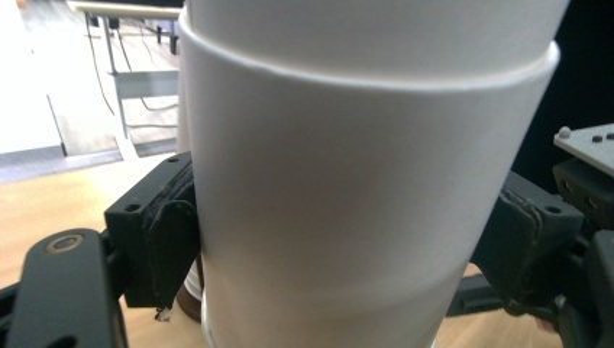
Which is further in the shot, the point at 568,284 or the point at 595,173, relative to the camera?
the point at 595,173

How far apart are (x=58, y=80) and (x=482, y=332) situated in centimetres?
296.3

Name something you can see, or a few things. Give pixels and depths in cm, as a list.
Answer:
- cup (362, 180): 4.9 cm

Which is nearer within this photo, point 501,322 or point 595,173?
point 595,173

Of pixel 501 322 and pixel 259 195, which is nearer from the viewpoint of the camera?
pixel 259 195

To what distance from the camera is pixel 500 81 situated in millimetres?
45

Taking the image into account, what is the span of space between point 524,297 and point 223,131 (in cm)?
7.9

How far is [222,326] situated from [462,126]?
3.02 inches

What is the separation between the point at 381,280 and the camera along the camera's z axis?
6.1cm

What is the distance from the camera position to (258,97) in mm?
46

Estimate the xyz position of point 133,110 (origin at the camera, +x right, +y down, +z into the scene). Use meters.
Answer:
(-1.167, -0.426, 2.109)

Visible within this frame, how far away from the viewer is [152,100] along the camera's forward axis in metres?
2.294

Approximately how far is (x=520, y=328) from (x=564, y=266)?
0.312 metres

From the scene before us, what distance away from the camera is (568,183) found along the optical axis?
0.181 metres

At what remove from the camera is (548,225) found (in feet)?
0.226

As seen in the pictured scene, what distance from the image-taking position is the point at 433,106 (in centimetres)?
4.3

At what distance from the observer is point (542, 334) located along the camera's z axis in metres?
0.307

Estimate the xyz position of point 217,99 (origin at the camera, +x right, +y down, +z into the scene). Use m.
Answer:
(-0.014, -0.012, 0.051)
